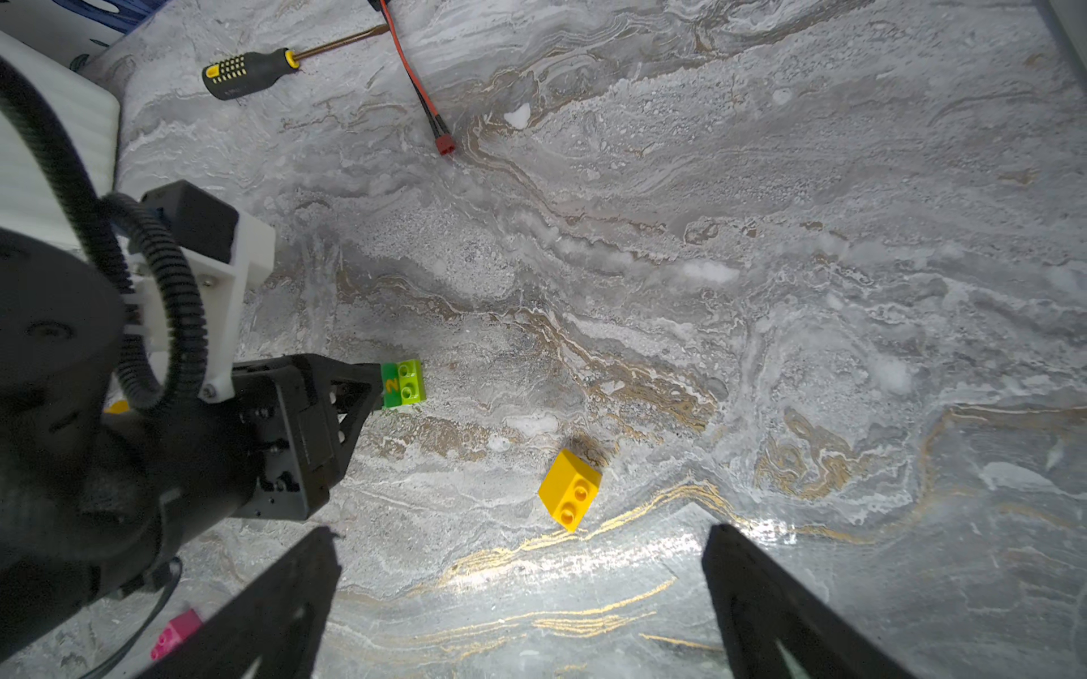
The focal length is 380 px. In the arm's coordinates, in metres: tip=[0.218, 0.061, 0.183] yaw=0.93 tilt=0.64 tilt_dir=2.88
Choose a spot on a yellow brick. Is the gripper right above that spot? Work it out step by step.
Yellow brick: at (569, 488)
Spot straight below the gripper: (596, 444)
Error right in the image ~ -0.015 m
Error up in the image ~ -0.022 m
Image right, in the arm's axes = (cos(yaw), sin(yaw)) = (cos(0.93), sin(0.93)) = (0.598, 0.802)
Image up, in the arm's axes = (-sin(yaw), cos(yaw)) = (-0.802, 0.598)
Move = error right * image right + error up * image up = -0.015 * (0.598, 0.802) + (-0.022) * (-0.802, 0.598) = (0.009, -0.025) m
Target = tip + move = (0.218, 0.061) + (0.009, -0.025) = (0.227, 0.036) m
Distance to move = sqrt(0.009**2 + (-0.025)**2) = 0.027 m
Lined up (within 0.02 m)? 0.027 >= 0.02, so no
